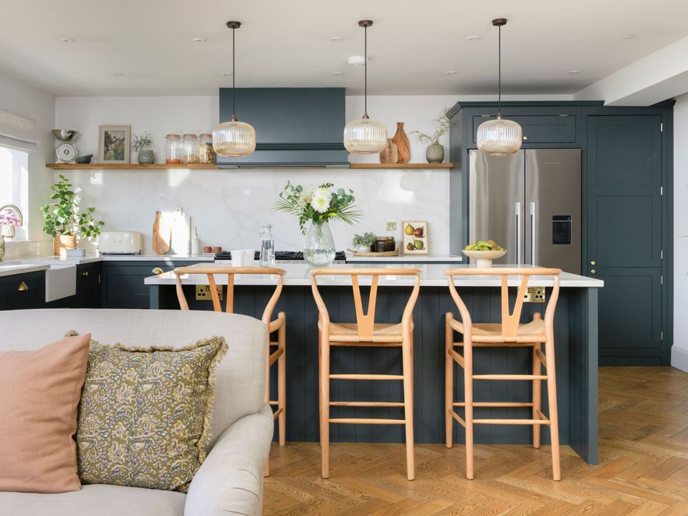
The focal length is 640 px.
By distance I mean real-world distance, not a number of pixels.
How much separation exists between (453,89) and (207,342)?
15.1 ft

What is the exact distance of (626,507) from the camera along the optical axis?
8.63ft

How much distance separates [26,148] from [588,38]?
4406 mm

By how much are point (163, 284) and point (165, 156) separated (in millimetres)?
3096

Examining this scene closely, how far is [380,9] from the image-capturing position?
3688mm

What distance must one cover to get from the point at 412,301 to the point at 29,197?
4.08 metres

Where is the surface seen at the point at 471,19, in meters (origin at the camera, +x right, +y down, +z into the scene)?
(0.76, -1.42, 3.88)

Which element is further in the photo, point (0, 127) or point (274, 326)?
point (0, 127)

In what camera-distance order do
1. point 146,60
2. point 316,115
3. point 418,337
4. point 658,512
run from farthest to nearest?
point 316,115, point 146,60, point 418,337, point 658,512

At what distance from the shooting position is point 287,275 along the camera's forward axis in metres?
3.26

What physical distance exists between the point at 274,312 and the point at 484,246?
1200mm

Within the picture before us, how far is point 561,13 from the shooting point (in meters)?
3.78

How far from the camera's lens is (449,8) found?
368cm

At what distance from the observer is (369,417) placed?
3389mm

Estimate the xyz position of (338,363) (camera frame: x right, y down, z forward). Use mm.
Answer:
(-29, 550, 3346)

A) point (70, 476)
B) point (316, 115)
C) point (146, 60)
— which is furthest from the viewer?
point (316, 115)

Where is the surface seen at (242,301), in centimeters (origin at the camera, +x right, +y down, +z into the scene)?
(-53, 23, 335)

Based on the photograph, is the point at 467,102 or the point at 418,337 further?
the point at 467,102

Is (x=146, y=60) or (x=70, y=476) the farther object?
(x=146, y=60)

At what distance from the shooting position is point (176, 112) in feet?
19.6

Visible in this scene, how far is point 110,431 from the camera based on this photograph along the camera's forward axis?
156 cm

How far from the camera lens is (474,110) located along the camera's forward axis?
212 inches

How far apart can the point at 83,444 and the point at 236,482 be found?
0.47m
